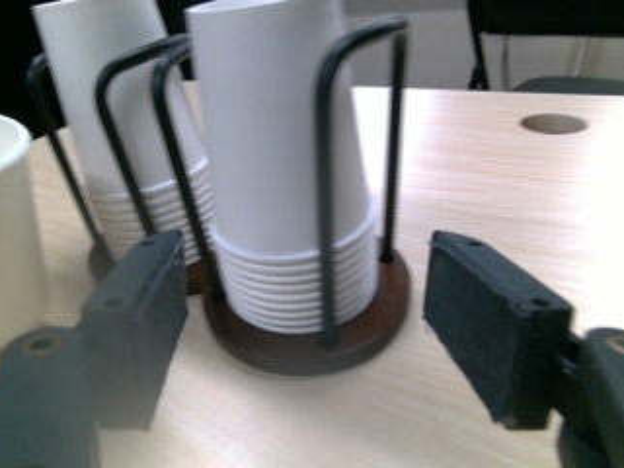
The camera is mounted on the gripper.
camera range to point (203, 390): 18 cm.
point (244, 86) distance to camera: 14 cm.
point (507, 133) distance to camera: 38 cm.
